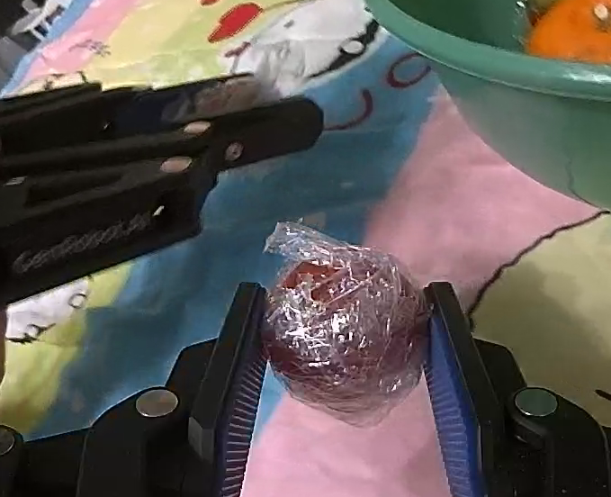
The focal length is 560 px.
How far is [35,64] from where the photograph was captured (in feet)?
1.752

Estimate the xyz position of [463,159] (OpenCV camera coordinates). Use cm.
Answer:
(5.7, -3.1, 19.4)

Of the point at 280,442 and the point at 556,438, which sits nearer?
the point at 556,438

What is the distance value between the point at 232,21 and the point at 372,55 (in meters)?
0.149

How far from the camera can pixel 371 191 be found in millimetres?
207

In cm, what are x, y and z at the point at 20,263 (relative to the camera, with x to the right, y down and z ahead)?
(-6.1, 0.5, 10.8)

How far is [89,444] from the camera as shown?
0.074 metres

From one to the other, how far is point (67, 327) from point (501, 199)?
0.210m

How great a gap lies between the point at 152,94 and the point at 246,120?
48mm

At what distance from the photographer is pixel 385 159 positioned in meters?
0.214

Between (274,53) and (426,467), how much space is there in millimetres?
241

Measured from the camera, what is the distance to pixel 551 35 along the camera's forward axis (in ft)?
0.448

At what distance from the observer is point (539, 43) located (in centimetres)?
14.1

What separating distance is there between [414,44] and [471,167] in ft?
0.261

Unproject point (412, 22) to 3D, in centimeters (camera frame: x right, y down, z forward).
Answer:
(2.5, -5.2, 12.0)

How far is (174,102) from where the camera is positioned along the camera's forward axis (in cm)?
18.9

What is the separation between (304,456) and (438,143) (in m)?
0.123

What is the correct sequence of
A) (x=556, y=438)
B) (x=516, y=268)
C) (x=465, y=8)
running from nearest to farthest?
(x=556, y=438)
(x=516, y=268)
(x=465, y=8)

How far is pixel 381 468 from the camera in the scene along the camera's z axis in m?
0.144

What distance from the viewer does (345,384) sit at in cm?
10.8

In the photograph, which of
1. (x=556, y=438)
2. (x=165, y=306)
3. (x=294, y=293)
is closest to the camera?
(x=556, y=438)

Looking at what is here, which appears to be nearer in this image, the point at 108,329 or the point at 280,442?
the point at 280,442
